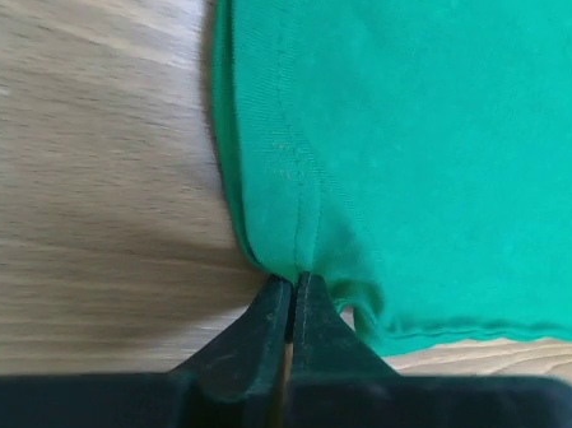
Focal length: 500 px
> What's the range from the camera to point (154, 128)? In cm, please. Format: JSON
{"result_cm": 11.9}
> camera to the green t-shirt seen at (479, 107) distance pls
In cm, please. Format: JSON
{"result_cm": 15.7}
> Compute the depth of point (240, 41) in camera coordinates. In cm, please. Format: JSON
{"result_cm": 11.9}
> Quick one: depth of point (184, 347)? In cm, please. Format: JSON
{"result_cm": 14.5}
